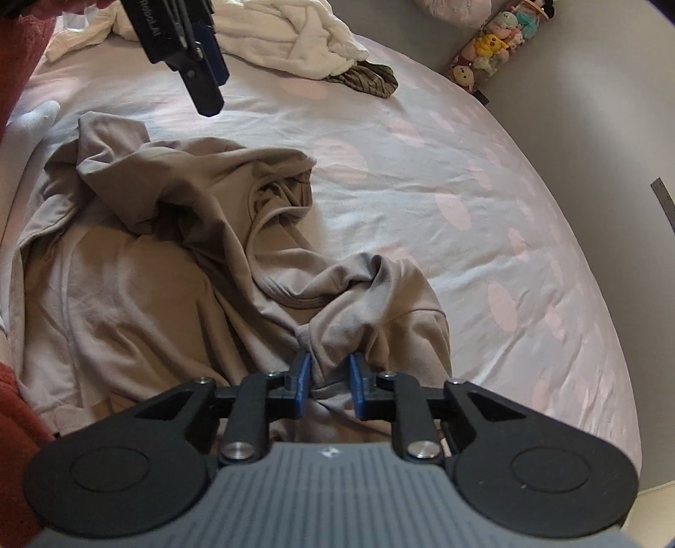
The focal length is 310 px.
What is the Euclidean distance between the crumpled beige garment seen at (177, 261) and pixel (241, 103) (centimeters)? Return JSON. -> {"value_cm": 22.7}
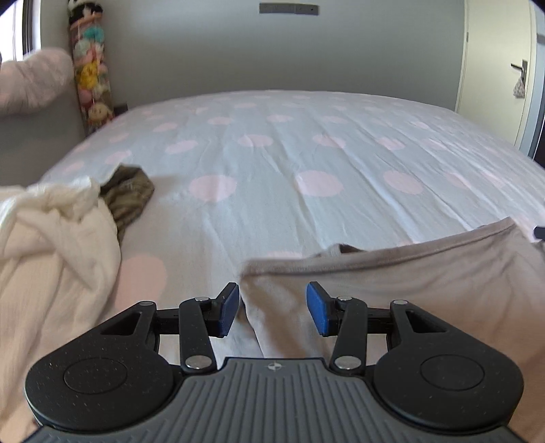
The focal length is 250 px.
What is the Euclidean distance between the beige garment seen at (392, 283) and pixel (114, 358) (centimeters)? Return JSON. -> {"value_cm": 23.1}
